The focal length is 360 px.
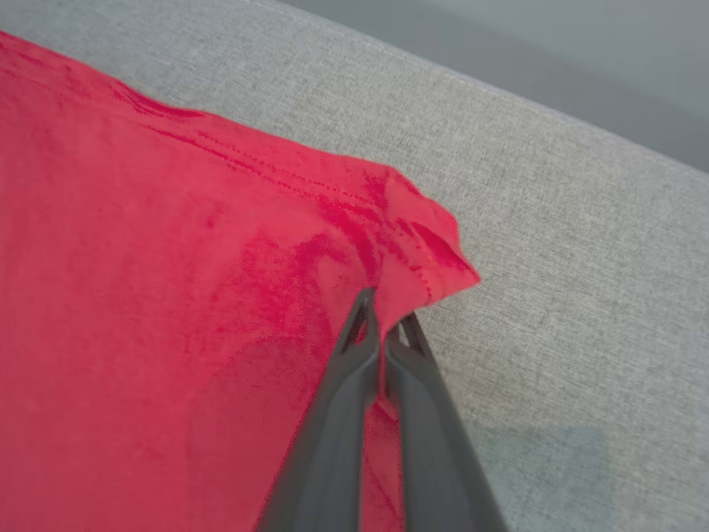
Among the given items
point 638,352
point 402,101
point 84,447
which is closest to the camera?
point 84,447

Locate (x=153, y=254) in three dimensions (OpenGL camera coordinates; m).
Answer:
(-0.079, 0.005, -0.145)

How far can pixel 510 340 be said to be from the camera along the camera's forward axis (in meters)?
0.14

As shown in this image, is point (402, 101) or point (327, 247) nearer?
point (327, 247)

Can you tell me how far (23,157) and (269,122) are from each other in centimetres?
10.3

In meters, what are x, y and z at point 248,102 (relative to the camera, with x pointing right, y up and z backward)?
(-0.047, 0.073, -0.163)

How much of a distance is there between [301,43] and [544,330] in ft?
0.56

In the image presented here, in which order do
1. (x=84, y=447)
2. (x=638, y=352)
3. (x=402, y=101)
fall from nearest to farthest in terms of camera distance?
(x=84, y=447) → (x=638, y=352) → (x=402, y=101)

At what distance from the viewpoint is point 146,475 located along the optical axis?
0.390 feet

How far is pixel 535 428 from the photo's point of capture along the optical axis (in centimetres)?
13.4

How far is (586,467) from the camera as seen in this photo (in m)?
0.13

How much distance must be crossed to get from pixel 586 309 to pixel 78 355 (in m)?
0.19

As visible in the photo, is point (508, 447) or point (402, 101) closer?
point (508, 447)

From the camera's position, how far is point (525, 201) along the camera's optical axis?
0.506 feet

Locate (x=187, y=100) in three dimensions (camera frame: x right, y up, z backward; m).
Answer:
(-0.074, 0.073, -0.162)

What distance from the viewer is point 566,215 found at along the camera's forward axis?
15.3 cm

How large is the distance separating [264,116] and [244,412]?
0.398 feet

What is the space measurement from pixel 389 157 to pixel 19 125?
160mm

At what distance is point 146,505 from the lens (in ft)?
0.39

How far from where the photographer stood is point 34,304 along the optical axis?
134mm

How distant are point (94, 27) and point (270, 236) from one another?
5.51 inches

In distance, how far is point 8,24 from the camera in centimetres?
17.2

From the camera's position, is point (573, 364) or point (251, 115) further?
point (251, 115)
